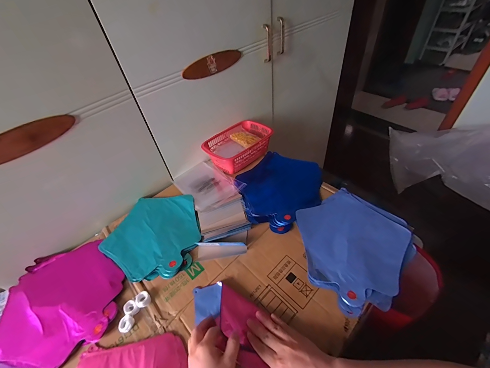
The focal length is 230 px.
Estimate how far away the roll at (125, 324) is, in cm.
42.8
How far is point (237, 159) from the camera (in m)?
0.707
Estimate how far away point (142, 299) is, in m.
0.450
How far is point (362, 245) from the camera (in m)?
0.491
